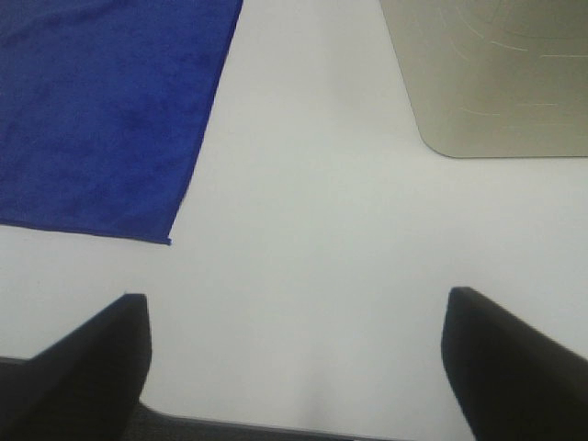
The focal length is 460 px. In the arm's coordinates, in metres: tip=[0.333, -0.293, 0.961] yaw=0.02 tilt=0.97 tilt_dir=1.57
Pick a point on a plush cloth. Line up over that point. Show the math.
Plush cloth: at (108, 82)
Going straight down, the gripper lands: below the image
Gap right in the image ~ -0.163 m
Gap up in the image ~ 0.307 m
Image right, in the arm's axes = (cos(yaw), sin(yaw)) = (cos(0.02), sin(0.02)) = (1.000, 0.020)
Image up, in the arm's axes = (-sin(yaw), cos(yaw)) = (-0.020, 1.000)
Move = gap right * image right + gap up * image up = -0.163 * (1.000, 0.020) + 0.307 * (-0.020, 1.000) = (-0.169, 0.304) m
Goal = tip + move = (0.333, -0.293) + (-0.169, 0.304) = (0.164, 0.011) m
Distance to move = sqrt((-0.169)**2 + 0.304**2) = 0.348 m
Lined up before the move (within 0.02 m)? 0.348 >= 0.02, so no
